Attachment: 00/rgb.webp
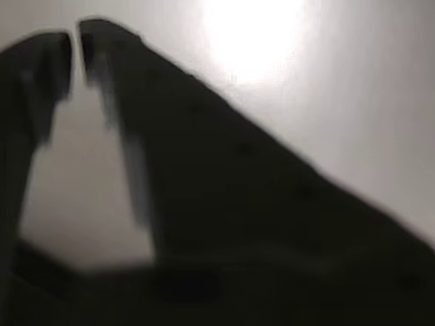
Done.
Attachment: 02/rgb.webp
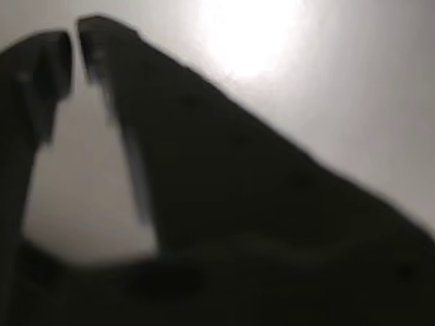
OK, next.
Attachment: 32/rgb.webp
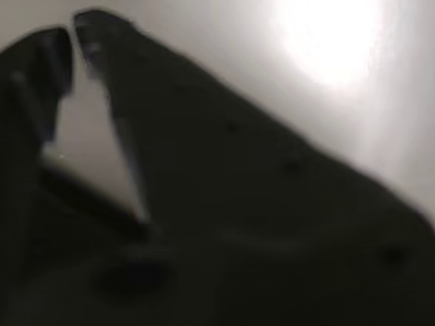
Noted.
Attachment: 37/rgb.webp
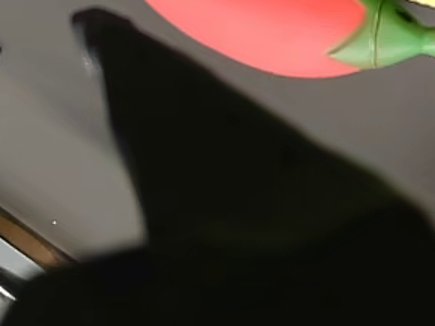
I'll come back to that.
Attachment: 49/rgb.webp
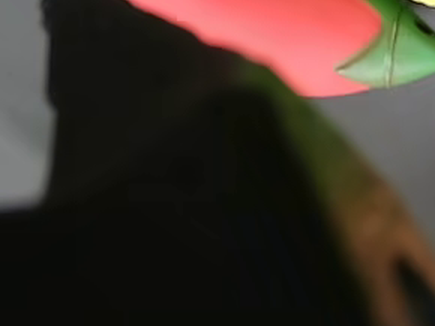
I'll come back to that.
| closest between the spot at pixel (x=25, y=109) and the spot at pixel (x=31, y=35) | spot at pixel (x=31, y=35) |
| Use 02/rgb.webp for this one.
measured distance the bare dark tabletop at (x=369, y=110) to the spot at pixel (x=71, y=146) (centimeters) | 10.4 |
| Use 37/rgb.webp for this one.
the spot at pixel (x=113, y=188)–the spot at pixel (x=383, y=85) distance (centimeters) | 22.3 |
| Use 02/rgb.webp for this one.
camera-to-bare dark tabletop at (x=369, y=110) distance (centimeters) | 14.7 |
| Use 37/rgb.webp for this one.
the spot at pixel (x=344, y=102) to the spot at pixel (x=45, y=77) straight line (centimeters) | 17.4 |
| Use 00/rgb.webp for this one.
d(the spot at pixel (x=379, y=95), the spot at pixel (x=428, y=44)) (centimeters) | 1.9 |
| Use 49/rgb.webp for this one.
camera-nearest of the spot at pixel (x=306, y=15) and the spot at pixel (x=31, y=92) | spot at pixel (x=306, y=15) |
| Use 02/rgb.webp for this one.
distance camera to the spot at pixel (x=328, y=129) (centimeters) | 15.7 |
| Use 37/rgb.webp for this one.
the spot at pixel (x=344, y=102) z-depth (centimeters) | 27.7 |
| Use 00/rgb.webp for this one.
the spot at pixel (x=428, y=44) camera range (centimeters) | 12.9 |
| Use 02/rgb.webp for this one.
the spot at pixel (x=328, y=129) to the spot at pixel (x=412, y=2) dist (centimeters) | 4.3 |
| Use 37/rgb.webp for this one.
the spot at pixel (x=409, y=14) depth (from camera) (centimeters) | 20.8 |
